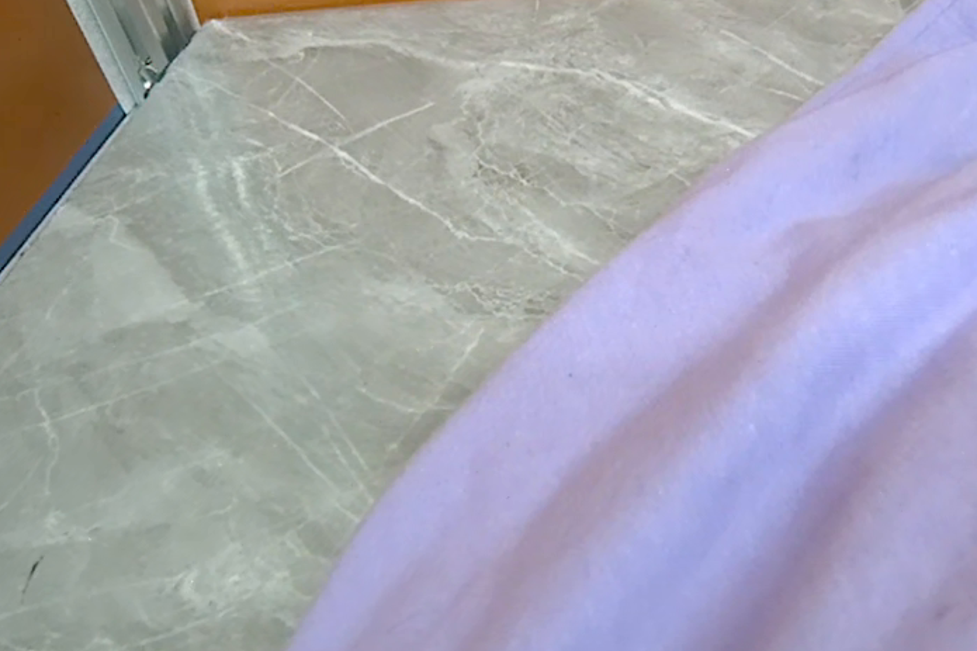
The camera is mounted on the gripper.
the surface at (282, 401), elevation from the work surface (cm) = 0.0
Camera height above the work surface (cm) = 18.0
